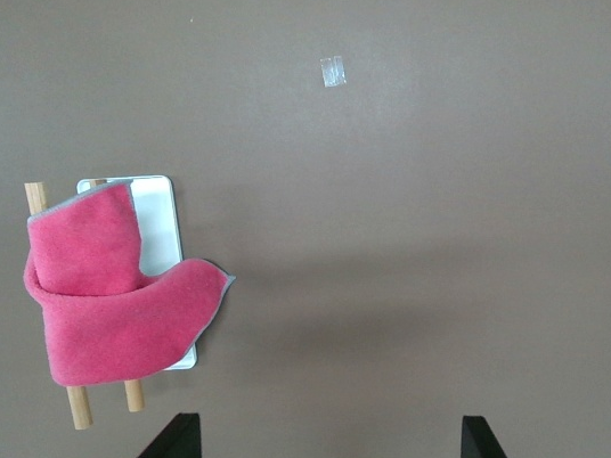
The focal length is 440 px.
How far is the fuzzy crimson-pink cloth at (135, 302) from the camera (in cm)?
44.9
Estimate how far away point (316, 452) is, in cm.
59.6
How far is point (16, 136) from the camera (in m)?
0.503
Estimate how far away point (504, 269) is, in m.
0.550
